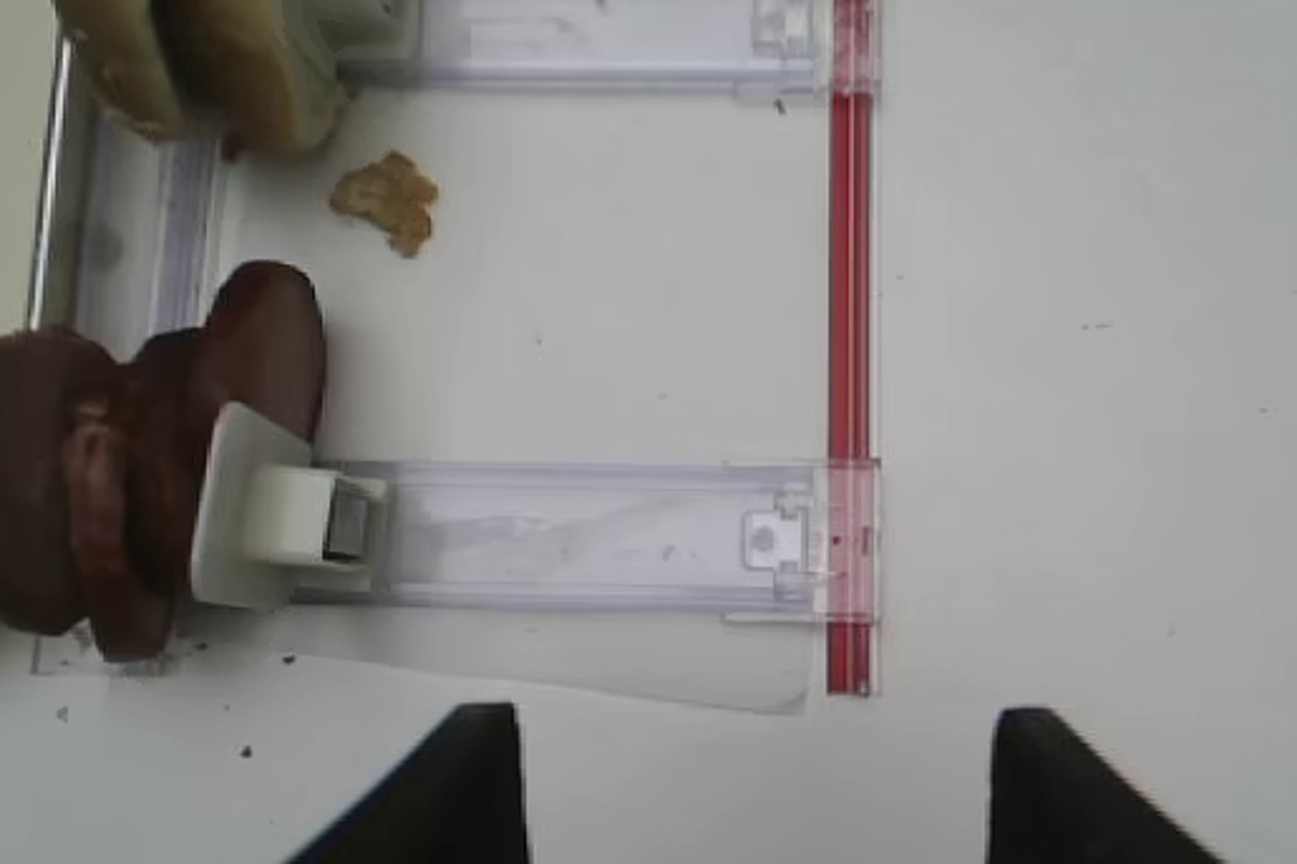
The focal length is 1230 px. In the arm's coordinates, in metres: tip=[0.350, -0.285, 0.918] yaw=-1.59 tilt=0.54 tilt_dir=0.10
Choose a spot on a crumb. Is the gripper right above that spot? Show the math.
Crumb: at (386, 192)
Spot straight below the gripper: (801, 721)
Error right in the image ≈ -0.102 m
Error up in the image ≈ 0.126 m
Image right, in the arm's axes = (cos(yaw), sin(yaw)) = (cos(-1.59), sin(-1.59)) = (-0.019, -1.000)
Image up, in the arm's axes = (-sin(yaw), cos(yaw)) = (1.000, -0.019)
Move = error right * image right + error up * image up = -0.102 * (-0.019, -1.000) + 0.126 * (1.000, -0.019) = (0.128, 0.100) m
Target = tip + move = (0.350, -0.285) + (0.128, 0.100) = (0.478, -0.185) m
Length of the move = sqrt(0.128^2 + 0.100^2) = 0.162 m
Lined up (within 0.02 m)? 0.162 >= 0.02, so no
